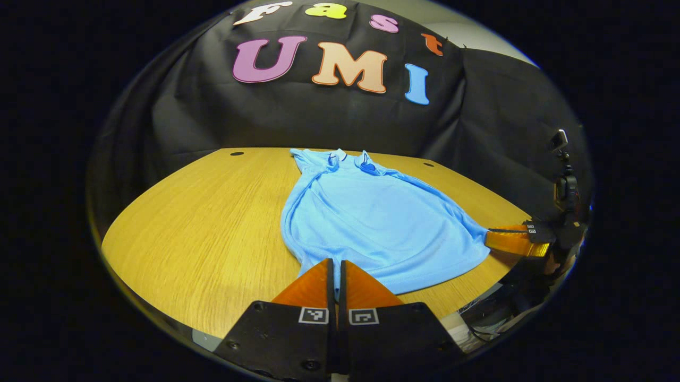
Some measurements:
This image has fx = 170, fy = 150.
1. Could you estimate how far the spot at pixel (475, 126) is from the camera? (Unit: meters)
It's about 0.607 m away.
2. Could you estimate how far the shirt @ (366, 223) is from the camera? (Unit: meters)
It's about 0.237 m away.
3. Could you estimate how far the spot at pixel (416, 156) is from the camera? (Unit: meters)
It's about 0.810 m away.
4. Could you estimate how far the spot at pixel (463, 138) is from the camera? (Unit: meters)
It's about 0.692 m away.
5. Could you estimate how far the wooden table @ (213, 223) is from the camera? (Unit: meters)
It's about 0.184 m away.
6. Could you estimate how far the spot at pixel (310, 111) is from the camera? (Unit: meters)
It's about 0.619 m away.
